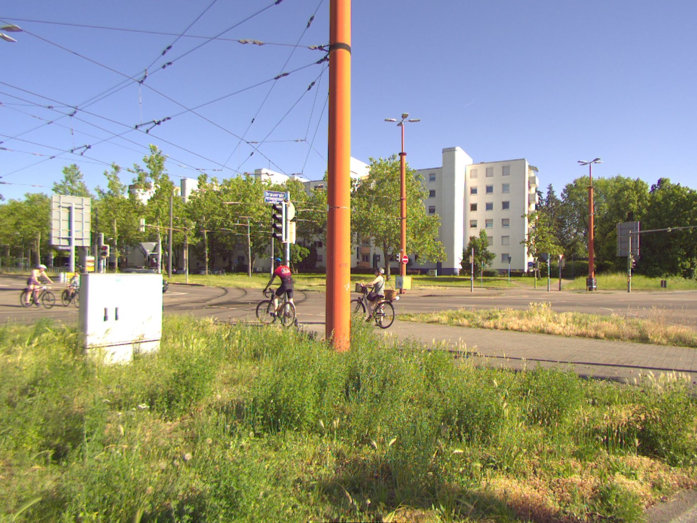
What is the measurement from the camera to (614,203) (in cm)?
7625

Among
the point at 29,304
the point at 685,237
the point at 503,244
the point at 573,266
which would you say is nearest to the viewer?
the point at 29,304

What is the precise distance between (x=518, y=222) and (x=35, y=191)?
244 ft

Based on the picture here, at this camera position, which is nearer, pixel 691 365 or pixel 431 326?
pixel 691 365

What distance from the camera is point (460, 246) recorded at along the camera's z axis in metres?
60.6

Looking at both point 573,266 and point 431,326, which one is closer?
point 431,326

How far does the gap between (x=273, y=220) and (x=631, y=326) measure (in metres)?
9.74

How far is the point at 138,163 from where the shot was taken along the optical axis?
45.6 meters

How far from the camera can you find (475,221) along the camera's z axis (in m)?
72.2

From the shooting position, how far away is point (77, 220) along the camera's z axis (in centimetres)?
3055

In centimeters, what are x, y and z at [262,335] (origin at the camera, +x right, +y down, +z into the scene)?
(-154, 127, 773)

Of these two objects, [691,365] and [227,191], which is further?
[227,191]

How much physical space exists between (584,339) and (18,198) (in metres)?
74.9

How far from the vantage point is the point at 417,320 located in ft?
41.0

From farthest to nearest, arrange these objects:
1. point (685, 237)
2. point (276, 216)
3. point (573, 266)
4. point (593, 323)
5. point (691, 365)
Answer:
point (573, 266) > point (685, 237) > point (276, 216) > point (593, 323) > point (691, 365)

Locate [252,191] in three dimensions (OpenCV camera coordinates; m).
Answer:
(-12.21, -8.63, 55.60)

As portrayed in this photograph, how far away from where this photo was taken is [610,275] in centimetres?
5431

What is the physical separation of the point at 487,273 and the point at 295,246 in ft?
105

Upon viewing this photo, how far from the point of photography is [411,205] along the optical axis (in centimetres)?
5562

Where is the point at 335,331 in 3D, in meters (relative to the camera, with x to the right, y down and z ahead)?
(-0.22, 1.20, 7.58)

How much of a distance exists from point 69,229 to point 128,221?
45735mm

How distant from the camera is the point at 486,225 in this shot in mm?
71344

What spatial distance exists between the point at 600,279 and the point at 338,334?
177 feet
